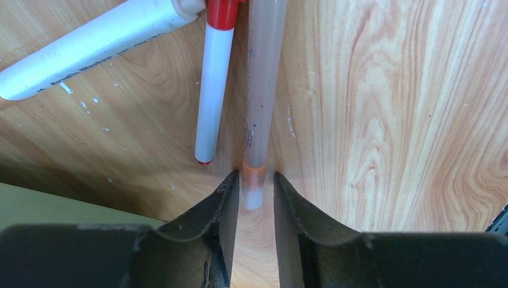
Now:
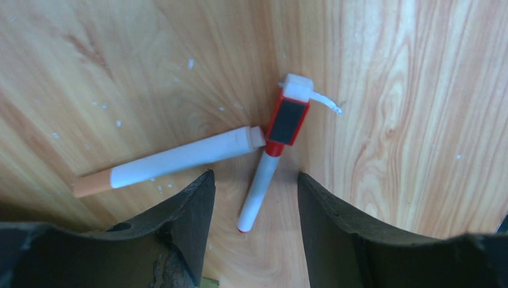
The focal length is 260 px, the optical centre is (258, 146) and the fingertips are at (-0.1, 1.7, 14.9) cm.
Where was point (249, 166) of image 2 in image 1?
[195, 58]
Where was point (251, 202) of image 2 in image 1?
[204, 116]
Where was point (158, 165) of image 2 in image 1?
[57, 58]
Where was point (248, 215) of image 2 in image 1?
[206, 137]
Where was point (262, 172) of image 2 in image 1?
[209, 61]
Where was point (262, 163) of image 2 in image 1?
[207, 45]
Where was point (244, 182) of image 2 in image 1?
[194, 89]
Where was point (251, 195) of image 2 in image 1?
[202, 105]
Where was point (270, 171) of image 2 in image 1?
[222, 59]
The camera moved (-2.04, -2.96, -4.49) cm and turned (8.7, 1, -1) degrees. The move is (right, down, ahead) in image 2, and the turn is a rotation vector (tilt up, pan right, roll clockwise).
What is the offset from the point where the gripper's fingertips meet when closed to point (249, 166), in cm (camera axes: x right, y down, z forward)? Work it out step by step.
In image 1: (195, 58)
Lens distortion: small
Without the rotation = (195, 58) rotated by (-8.7, -1, 1) degrees = (194, 99)
Disparity in y = 99 - 166 = -67 px
Pixels from centre = 99 - 146 = -47 px
Depth = (focal length × move down - pixels from centre × move ahead) / disparity = (260 × (-2.96) - (-47) × (-4.49)) / (-67) = (-769.6 - 211.03) / (-67) = -980.63 / (-67) = 14.6 cm
Right of the camera = (x - centre x) × depth / focal length = (249 - 258) × 14.6 / 260 = -0.5 cm
Down from the camera = (y - centre y) × depth / focal length = (166 - 146) × 14.6 / 260 = 1.1 cm
From the fingertips = (right, down, depth) - fingertips = (-0.5, 1.1, 14.6) - (-0.1, 1.7, 14.9) = (-0.4, -0.6, -0.3) cm
Between the fingers? yes
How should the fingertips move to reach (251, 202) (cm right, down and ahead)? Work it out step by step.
In image 1: (204, 116)
Lens distortion: small
Without the rotation = (204, 116) rotated by (-8.7, -1, 1) degrees = (200, 155)
Disparity in x = 200 - 251 = -51 px
Pixels from centre = 200 - 258 = -58 px
Depth = (focal length × move right - pixels from centre × move ahead) / disparity = (260 × (-2.04) - (-58) × (-4.49)) / (-51) = (-530.4 - 260.42) / (-51) = -790.82 / (-51) = 15.5 cm
Right of the camera = (x - centre x) × depth / focal length = (251 - 258) × 15.5 / 260 = -0.4 cm
Down from the camera = (y - centre y) × depth / focal length = (202 - 146) × 15.5 / 260 = 3.3 cm
From the fingertips = (right, down, depth) - fingertips = (-0.4, 3.3, 15.5) - (-0.1, 1.7, 14.9) = (-0.3, 1.6, 0.6) cm
Between the fingers? maybe
